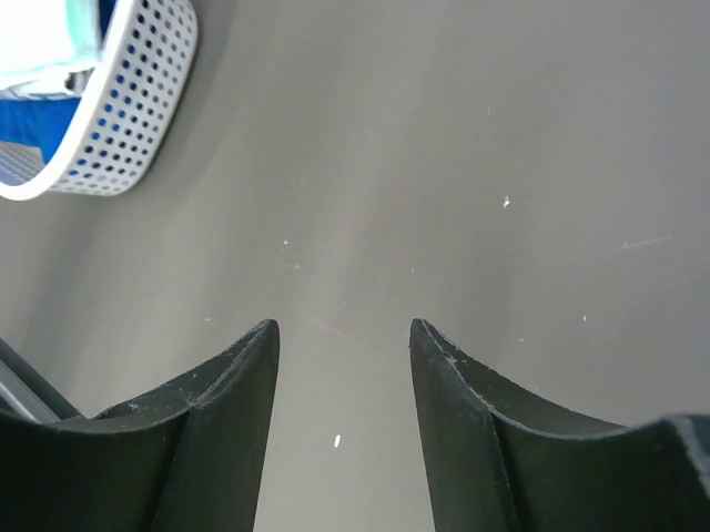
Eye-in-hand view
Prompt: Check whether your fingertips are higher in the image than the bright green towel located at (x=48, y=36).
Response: no

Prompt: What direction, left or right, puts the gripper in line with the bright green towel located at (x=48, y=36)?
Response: left

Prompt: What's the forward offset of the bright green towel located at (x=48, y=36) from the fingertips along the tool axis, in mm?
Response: 228

